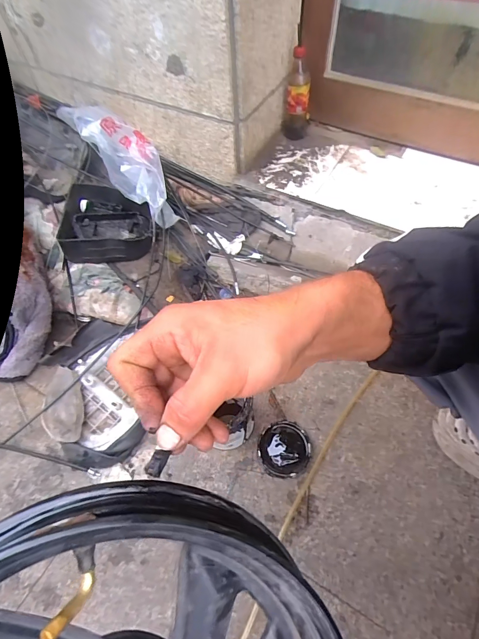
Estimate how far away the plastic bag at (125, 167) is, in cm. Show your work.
Edges: (78, 106), (173, 225)
True span ≈ 36.7 cm
Span in the image = √((173 − 78)² + (225 − 106)²) = 152 px
Focal length ≈ 360 px
Depth = focal length × true span ÷ span in the image = 360 × 36.7 ÷ 152 = 86.9 cm
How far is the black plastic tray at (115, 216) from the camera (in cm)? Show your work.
Edges: (57, 233), (152, 233)
True span ≈ 23.7 cm
Span in the image = 152 − 57 = 95 px
Depth = focal length × true span ÷ span in the image = 360 × 23.7 ÷ 95 = 89.8 cm
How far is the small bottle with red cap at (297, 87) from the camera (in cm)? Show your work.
Edges: (301, 45), (294, 140)
True span ≈ 26.0 cm
Span in the image = √((301 − 294)² + (140 − 45)²) = 95 px
Depth = focal length × true span ÷ span in the image = 360 × 26.0 ÷ 95 = 98.5 cm
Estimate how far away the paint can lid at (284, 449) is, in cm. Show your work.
Edges: (284, 420), (284, 479)
True span ≈ 10.8 cm
Span in the image = 479 − 420 = 59 px
Depth = focal length × true span ÷ span in the image = 360 × 10.8 ÷ 59 = 65.9 cm
